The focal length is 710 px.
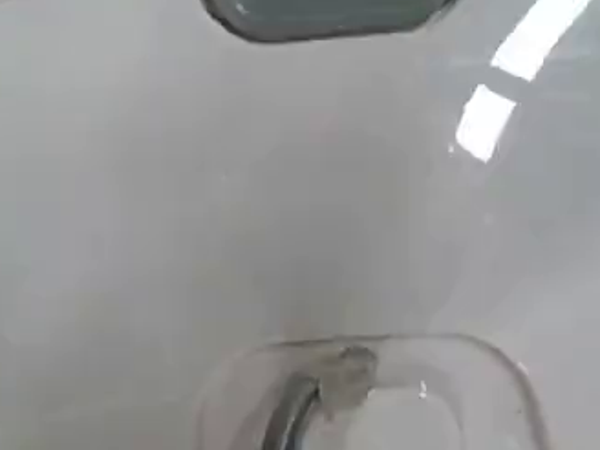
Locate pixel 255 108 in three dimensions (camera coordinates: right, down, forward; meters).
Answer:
(-0.010, -0.027, 0.169)

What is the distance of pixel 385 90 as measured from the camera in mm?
166

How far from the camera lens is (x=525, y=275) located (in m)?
0.170

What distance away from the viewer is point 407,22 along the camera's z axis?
16.3 cm

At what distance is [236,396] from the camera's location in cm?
17.6

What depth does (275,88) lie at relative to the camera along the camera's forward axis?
16.8 cm

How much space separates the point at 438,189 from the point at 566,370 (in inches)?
2.14

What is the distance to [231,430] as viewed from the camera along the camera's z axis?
0.176 metres

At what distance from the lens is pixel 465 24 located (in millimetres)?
162

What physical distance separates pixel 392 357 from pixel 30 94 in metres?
0.108

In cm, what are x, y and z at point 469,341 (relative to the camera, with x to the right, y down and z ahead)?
(4.2, 2.9, 17.4)

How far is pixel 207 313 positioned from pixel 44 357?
41 millimetres

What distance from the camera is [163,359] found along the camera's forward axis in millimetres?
175

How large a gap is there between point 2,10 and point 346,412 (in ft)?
0.418

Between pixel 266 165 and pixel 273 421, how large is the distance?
2.50 inches

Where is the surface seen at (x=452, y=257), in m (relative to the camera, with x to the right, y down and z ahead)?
(0.037, 0.008, 0.172)

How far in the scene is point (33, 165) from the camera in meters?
0.171

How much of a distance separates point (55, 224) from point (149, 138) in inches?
1.20
